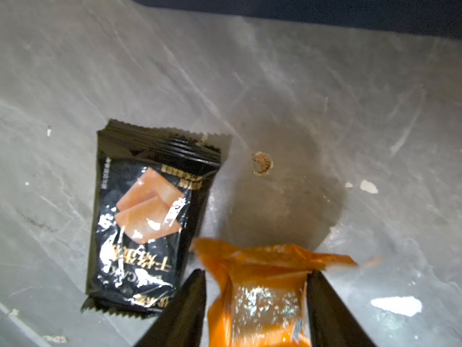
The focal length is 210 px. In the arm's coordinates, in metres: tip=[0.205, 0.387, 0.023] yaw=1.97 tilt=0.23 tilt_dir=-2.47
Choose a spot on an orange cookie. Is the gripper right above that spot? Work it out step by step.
Orange cookie: at (258, 303)
Where the gripper would land: (253, 281)
Error right in the image ≈ 0.003 m
Error up in the image ≈ 0.001 m
Image right, in the arm's axes = (cos(yaw), sin(yaw)) = (cos(1.97), sin(1.97)) = (-0.389, 0.921)
Image up, in the arm's axes = (-sin(yaw), cos(yaw)) = (-0.921, -0.389)
Move = error right × image right + error up × image up = 0.003 × (-0.389, 0.921) + 0.001 × (-0.921, -0.389) = (-0.002, 0.002) m
Target = tip + move = (0.205, 0.387) + (-0.002, 0.002) = (0.203, 0.389) m
Length of the move = √((-0.002)² + 0.002²) = 0.003 m
Lined up (within 0.02 m)? 0.003 < 0.02, so yes
